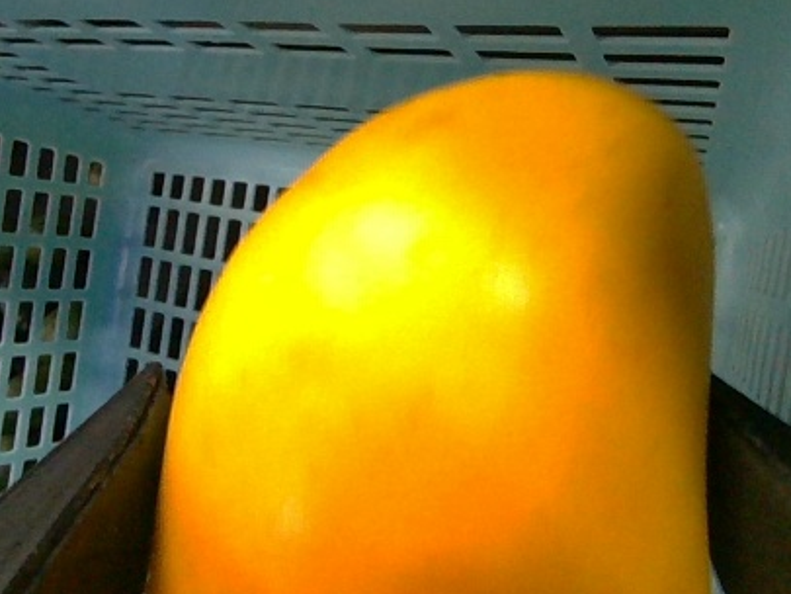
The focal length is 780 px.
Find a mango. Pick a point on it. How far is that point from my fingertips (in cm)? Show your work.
Where the fingertips would meet: at (404, 383), depth ≈ 10.0 cm
Mango: at (440, 376), depth ≈ 7.0 cm
Forward = object depth - fingertip depth = 7.0 - 10.0 = -3.0 cm
Right of the fingertips ≈ 0.1 cm
Down from the fingertips ≈ -0.7 cm
Distance = √(forward² + right² + down²) = √((-3.0)² + 0.1² + (-0.7)²) = 3.1 cm
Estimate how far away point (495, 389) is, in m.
0.069
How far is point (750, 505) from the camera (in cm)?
8.2
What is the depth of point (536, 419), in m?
0.069
